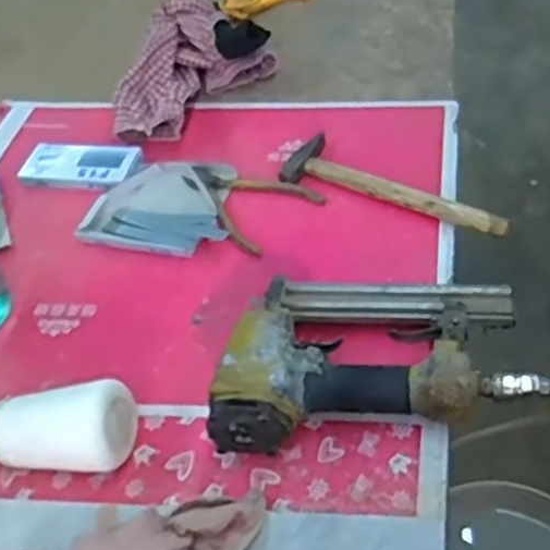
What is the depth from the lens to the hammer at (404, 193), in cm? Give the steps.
Edge pixels: (282, 164), (508, 223)
Actual size parallel to the image plane ≈ 23.6 cm
Apparent size = √((508 - 282)² + (223 - 164)²) = 234 px
Focal length ≈ 760 px
Depth = focal length · actual size / apparent size = 760 · 23.6 / 234 = 76.6 cm
